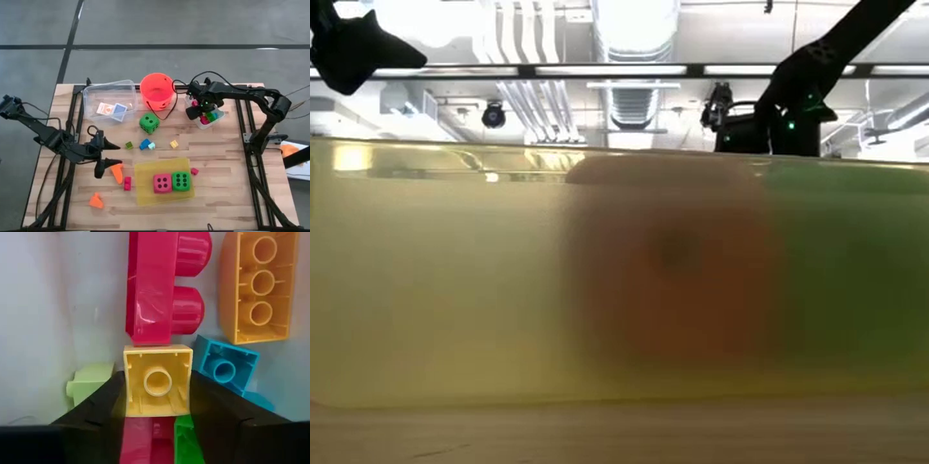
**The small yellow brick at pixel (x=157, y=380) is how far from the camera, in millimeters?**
Estimated at 103 millimetres.

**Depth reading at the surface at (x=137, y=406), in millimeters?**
102 millimetres.

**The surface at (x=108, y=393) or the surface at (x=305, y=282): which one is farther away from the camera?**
The surface at (x=305, y=282) is farther.

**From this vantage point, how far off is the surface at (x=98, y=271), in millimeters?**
124 millimetres, roughly.

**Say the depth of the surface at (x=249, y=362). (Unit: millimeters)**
Roughly 122 millimetres from the viewpoint.

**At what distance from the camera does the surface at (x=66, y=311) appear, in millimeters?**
Estimated at 125 millimetres.

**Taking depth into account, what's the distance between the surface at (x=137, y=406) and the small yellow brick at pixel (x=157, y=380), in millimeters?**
Somewhere around 16 millimetres.

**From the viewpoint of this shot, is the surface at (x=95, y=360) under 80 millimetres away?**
no

